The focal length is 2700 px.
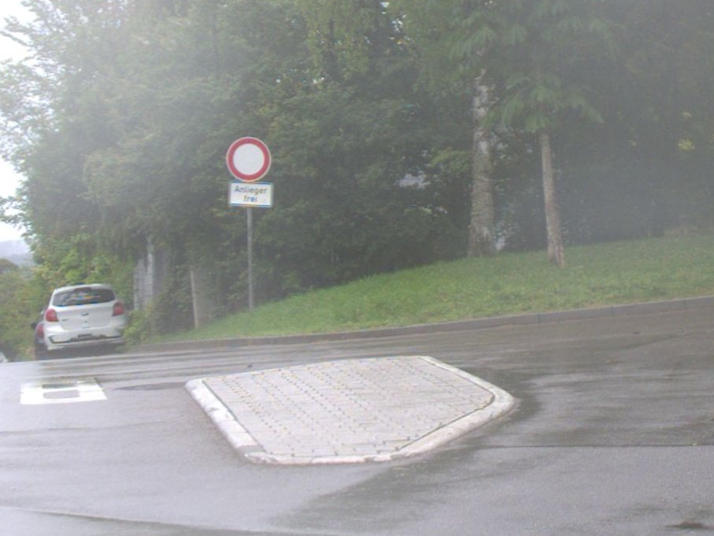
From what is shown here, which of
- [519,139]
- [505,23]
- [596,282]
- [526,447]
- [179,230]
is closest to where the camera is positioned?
[526,447]

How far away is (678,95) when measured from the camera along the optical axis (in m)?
40.2

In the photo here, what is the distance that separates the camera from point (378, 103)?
39.7 meters

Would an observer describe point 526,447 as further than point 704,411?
No

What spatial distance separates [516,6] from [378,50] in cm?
199

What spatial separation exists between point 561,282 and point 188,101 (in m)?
10.8

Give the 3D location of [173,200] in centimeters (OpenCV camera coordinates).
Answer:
(-281, -102, 4131)

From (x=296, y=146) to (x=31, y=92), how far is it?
1117 inches

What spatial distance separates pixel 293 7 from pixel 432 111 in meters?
2.95

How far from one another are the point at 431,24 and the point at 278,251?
4865mm

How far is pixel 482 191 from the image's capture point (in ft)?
134

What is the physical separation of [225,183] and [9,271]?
486cm

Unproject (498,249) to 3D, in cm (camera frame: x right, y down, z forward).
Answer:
(193, -26, 3717)

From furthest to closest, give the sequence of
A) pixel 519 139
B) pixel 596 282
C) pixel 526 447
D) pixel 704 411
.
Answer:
pixel 519 139 > pixel 596 282 > pixel 704 411 > pixel 526 447

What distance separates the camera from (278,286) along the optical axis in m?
39.7

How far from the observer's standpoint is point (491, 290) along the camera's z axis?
30.7 m

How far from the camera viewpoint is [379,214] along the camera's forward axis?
40713mm

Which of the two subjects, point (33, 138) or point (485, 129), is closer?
point (485, 129)

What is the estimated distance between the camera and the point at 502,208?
37.3 metres

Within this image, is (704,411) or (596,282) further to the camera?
(596,282)

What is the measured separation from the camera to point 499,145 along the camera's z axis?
37.3m

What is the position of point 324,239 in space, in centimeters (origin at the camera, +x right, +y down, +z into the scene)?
(-47, -41, 3940)

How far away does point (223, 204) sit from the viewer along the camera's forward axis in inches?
1588
